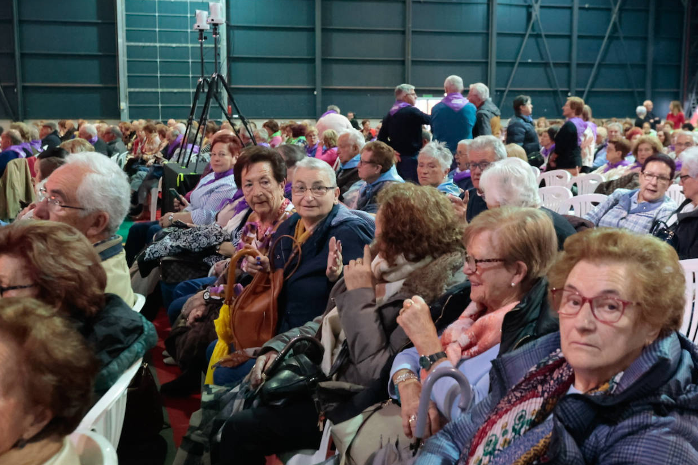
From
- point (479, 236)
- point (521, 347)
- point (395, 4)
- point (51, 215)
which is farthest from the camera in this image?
point (395, 4)

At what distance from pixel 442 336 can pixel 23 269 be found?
44.5 inches

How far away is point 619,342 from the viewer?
139 cm

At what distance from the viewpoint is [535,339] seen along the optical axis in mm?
1763

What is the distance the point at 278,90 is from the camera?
700 inches

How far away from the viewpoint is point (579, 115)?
8648 mm

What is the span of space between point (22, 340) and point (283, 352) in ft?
3.68

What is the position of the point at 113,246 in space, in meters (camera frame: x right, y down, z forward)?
(-0.78, 0.05, 2.43)

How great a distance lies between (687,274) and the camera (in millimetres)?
2925

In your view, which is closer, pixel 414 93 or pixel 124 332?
pixel 124 332

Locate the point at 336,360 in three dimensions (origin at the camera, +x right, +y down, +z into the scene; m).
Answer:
(-0.04, 0.40, 2.29)

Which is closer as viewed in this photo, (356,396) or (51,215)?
(356,396)

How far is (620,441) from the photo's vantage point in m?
1.27

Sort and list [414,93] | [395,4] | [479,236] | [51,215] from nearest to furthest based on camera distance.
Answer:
[479,236] < [51,215] < [414,93] < [395,4]

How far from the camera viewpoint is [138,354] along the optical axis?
1.89 metres

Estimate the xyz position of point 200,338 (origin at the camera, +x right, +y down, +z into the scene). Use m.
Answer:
(-0.67, 0.48, 3.31)

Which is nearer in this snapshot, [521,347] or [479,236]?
[521,347]

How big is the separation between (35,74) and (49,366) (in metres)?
17.2

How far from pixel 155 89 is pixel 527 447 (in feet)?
55.5

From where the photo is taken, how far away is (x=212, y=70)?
56.4 feet

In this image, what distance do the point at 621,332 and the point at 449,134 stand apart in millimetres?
6021

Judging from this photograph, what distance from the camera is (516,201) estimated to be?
3.04 metres

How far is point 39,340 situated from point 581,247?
1.07 metres
